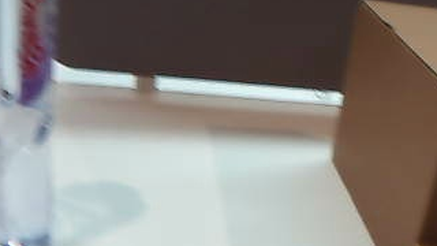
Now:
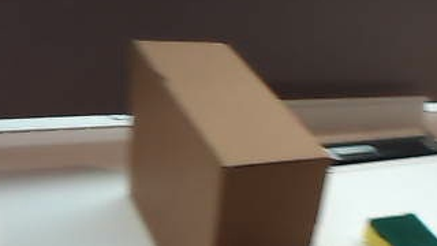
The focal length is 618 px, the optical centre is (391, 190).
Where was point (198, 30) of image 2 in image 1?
hidden
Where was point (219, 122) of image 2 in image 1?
out of view
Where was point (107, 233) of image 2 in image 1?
[312, 189]
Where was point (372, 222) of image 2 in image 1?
out of view
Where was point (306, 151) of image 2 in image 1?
out of view
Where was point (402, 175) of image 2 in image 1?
out of view
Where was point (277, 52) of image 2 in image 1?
out of view
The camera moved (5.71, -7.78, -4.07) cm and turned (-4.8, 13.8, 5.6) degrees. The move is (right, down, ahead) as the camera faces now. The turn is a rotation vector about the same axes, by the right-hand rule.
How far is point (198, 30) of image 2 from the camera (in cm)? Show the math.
In image 1: hidden, so can't triangulate
Estimated depth ≈ 76.6 cm
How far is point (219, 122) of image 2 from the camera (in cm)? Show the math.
In image 1: out of view, so can't triangulate
Estimated depth ≈ 48.9 cm
